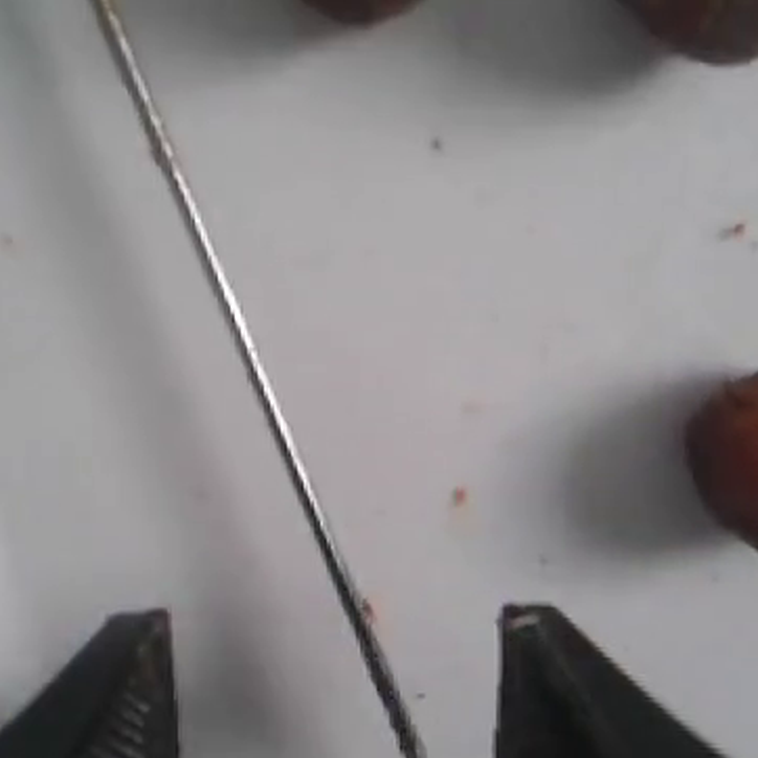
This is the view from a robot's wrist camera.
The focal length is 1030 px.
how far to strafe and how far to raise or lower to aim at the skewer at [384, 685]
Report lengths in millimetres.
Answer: right 7, then down 18
